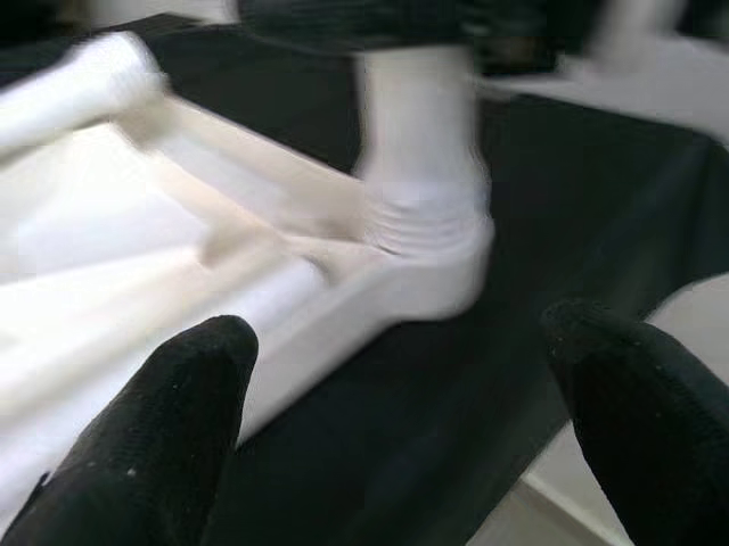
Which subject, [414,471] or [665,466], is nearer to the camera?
[665,466]

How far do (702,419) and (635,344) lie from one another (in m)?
0.015

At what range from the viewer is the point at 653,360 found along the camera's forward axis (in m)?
0.071

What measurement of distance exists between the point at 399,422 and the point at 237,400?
5.04 inches

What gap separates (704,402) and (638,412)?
0.41 inches

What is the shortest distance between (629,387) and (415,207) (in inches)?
5.36

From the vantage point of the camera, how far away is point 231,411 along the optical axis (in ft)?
0.279

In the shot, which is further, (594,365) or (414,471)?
(414,471)

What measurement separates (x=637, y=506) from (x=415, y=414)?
13.8 cm

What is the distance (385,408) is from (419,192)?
0.314ft

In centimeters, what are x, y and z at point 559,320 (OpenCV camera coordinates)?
(3.8, 1.0, 9.4)

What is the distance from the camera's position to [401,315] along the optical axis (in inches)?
9.21

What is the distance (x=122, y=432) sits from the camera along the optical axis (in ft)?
0.200

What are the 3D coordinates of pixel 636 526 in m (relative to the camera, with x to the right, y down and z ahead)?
(0.041, 0.039, 0.071)

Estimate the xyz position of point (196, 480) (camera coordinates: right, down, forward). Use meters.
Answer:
(-0.026, 0.031, 0.069)

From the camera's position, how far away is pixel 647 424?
0.070 metres

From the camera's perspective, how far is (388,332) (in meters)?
0.237

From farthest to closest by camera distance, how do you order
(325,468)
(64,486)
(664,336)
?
(325,468) > (664,336) > (64,486)

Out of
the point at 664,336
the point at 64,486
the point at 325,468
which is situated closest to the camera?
the point at 64,486

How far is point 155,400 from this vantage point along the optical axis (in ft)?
0.218

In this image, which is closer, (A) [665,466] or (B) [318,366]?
(A) [665,466]

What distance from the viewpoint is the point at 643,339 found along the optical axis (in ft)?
0.246

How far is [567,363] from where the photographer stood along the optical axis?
0.290ft
